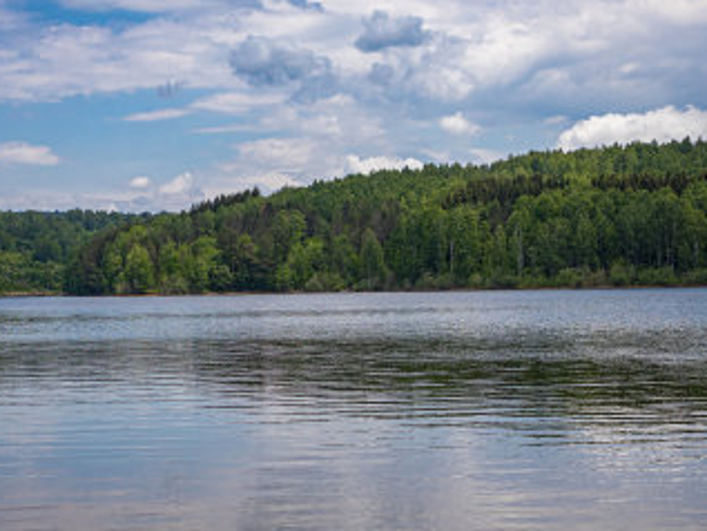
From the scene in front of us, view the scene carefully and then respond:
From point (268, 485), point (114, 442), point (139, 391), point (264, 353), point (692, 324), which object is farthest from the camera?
point (692, 324)

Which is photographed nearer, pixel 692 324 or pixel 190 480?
pixel 190 480

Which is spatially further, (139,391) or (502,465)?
(139,391)

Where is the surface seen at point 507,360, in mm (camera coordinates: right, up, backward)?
(6614, -4111, -45211)

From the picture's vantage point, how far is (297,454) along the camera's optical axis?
2109 centimetres

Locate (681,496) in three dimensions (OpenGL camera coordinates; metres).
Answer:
(5.20, -3.68, -16.76)

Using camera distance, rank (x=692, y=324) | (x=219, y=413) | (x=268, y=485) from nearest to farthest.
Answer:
(x=268, y=485)
(x=219, y=413)
(x=692, y=324)

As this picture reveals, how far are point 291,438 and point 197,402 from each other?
8.08 meters

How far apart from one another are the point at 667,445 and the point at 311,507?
9.53m

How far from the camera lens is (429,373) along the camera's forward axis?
130 feet

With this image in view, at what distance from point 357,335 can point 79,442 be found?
45.9 meters

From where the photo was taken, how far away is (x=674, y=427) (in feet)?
81.4

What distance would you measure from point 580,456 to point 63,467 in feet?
33.0

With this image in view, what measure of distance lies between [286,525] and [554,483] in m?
5.40

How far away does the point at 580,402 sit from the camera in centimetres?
2964

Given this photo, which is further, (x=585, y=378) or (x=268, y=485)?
(x=585, y=378)

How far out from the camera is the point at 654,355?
47.0m

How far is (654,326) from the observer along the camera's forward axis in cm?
7355

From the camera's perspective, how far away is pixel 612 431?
78.9ft

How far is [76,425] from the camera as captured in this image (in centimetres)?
2570

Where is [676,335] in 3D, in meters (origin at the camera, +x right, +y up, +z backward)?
(18.96, -4.17, -62.20)

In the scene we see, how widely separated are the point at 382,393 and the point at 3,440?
42.5 feet

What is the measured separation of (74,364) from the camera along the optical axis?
46.5 metres
